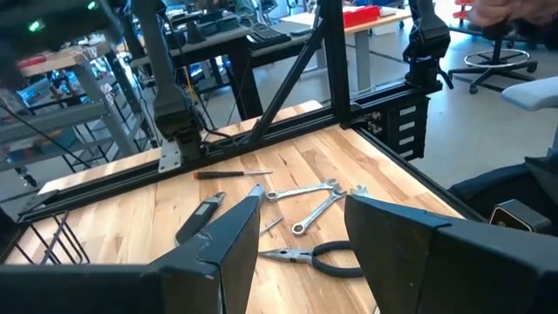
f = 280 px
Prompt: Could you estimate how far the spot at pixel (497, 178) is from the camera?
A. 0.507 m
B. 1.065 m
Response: A

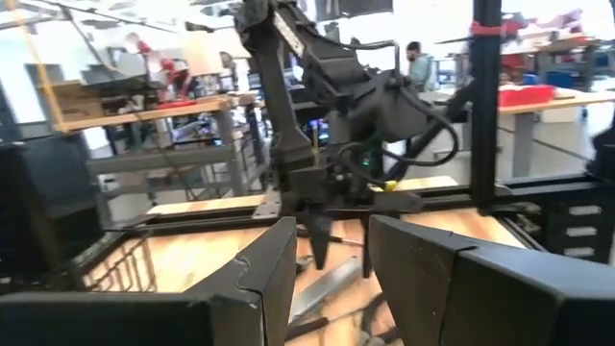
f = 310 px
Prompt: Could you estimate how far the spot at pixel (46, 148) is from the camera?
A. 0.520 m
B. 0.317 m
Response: B

